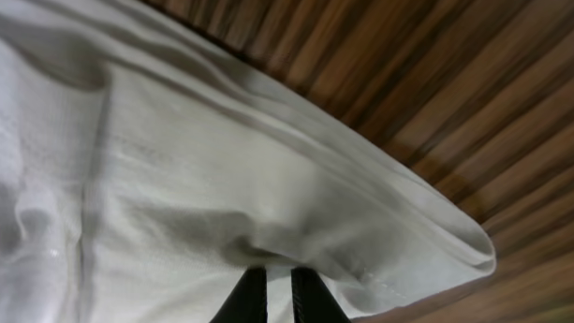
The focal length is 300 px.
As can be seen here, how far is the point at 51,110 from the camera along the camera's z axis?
73mm

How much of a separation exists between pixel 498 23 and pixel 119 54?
0.234 ft

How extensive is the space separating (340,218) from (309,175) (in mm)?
16

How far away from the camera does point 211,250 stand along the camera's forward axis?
0.095 metres

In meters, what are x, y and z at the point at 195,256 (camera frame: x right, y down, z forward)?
(-0.030, 0.031, 0.099)

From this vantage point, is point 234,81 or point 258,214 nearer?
point 234,81

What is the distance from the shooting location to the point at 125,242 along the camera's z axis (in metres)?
0.101

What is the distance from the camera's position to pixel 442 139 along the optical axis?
6.2 cm

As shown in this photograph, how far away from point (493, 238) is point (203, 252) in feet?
0.269

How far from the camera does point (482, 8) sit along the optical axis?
0.048 meters

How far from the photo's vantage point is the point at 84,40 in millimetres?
63

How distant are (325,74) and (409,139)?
0.88 inches

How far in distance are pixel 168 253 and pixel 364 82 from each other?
0.270 feet

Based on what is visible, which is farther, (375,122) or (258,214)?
(258,214)

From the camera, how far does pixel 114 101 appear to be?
0.228ft

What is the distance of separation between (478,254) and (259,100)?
2.67 inches

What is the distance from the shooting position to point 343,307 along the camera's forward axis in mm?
101

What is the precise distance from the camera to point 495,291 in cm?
8.7

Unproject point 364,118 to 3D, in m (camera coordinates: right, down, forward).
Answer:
(0.016, -0.009, 0.062)

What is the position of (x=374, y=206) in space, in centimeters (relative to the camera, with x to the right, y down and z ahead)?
(2.2, 1.1, 7.6)
